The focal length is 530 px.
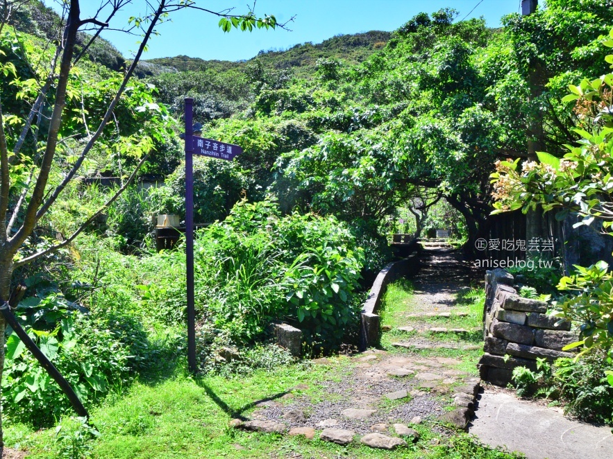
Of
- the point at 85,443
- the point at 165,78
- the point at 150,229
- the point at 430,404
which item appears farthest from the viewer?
the point at 165,78

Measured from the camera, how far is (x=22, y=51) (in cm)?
621

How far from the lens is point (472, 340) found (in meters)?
7.97

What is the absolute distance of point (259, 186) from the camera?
13953 millimetres

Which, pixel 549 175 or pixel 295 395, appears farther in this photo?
pixel 295 395

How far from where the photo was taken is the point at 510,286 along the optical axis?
7.69 meters

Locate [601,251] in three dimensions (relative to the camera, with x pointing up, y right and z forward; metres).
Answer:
(-0.41, 5.53, 9.95)

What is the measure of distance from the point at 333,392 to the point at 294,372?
2.35 ft

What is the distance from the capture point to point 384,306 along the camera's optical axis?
10178 millimetres

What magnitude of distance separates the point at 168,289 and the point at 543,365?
4712 millimetres

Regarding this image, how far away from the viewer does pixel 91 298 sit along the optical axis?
20.8 ft

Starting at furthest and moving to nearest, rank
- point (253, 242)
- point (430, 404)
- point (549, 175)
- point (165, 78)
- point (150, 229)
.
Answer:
point (165, 78) > point (150, 229) > point (253, 242) > point (430, 404) > point (549, 175)

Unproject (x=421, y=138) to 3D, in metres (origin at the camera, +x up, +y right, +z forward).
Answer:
(1.91, 2.40, 11.07)

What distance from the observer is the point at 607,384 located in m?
4.83

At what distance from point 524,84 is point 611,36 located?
8147 mm

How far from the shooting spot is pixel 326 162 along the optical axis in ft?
41.5

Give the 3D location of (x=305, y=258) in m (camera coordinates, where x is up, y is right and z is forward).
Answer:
(-0.42, -0.01, 7.68)

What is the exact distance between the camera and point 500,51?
455 inches

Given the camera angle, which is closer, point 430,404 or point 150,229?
point 430,404

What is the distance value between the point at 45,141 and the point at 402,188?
930 centimetres

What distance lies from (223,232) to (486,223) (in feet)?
37.5

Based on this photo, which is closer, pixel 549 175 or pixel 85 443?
pixel 549 175

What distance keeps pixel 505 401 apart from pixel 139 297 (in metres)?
4.78
